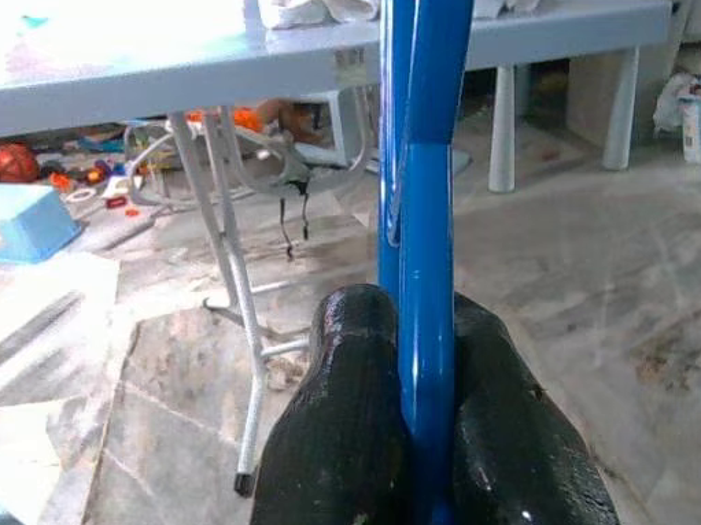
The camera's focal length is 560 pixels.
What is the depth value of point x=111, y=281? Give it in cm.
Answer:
153.3
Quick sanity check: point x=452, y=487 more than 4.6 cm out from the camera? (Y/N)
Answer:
Y.
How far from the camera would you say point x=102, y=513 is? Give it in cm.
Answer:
94.7
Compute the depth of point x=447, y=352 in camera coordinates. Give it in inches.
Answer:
2.6
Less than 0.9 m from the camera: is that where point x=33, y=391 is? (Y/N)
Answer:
N.
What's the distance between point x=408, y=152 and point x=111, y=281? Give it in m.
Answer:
1.597
